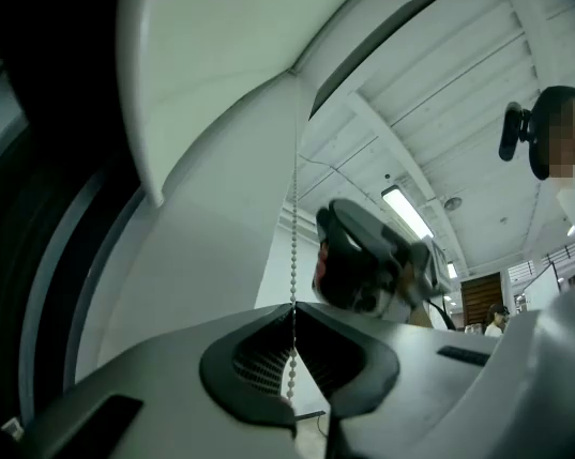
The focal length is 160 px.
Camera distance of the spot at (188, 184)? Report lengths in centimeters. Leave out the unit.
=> 25.8
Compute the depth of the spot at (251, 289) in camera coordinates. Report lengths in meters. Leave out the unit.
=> 0.251
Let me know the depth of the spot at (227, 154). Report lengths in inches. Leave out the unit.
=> 12.7
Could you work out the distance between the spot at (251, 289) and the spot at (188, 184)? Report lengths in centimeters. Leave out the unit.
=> 21.1
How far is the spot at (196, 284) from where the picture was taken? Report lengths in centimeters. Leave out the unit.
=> 21.7
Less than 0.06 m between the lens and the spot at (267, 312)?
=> No.
